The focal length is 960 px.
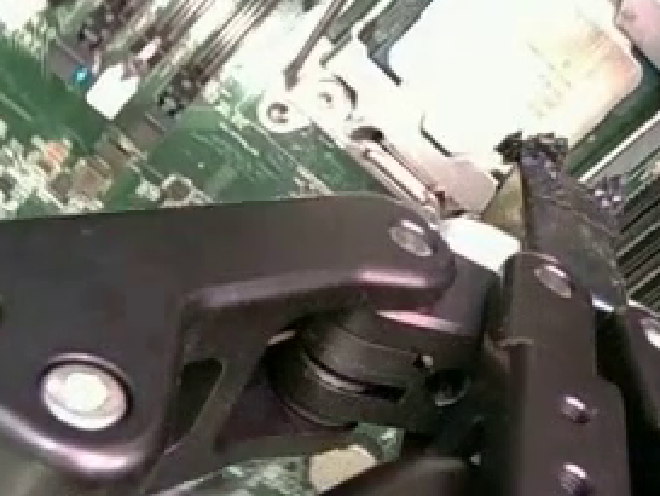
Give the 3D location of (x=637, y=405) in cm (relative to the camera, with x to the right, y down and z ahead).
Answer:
(3.5, 1.8, 10.4)

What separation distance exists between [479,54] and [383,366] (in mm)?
105

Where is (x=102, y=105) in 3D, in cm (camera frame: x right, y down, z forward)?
(-4.6, -2.9, 20.7)

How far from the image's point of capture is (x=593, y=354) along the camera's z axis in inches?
4.03

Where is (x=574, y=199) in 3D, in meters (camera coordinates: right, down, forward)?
(0.039, -0.008, 0.150)

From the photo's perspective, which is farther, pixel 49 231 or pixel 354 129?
pixel 354 129

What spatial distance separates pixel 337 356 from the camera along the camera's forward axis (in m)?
0.113

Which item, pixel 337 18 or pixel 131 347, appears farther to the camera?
pixel 337 18

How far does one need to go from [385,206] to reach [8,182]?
0.148 metres

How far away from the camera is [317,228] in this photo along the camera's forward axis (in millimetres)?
107

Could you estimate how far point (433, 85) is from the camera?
20.5 cm

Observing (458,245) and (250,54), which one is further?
(250,54)

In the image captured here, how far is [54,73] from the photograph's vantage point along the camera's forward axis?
0.226m

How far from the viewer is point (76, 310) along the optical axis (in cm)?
8.0

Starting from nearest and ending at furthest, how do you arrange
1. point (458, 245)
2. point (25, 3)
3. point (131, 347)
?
1. point (131, 347)
2. point (458, 245)
3. point (25, 3)

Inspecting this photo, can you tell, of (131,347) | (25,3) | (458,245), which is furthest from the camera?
(25,3)

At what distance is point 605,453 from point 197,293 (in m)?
0.040

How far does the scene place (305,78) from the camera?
21.2 centimetres

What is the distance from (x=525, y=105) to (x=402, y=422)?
0.361 feet

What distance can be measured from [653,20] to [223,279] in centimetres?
13.5

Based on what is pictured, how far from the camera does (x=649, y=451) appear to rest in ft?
0.325

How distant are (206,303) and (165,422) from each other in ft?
0.053

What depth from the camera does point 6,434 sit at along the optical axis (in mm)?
68
